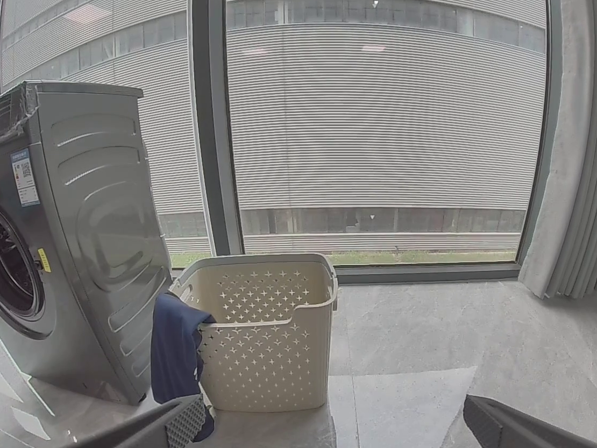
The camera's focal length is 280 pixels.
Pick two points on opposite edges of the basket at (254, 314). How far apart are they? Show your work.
True size ≈ 41.0 cm
Endpoints: (253, 255), (258, 411)
Size in the image = √((258 − 253)² + (411 − 255)²) = 156 px
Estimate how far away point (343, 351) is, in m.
0.89
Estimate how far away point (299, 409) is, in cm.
67.0
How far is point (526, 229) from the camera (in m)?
1.24
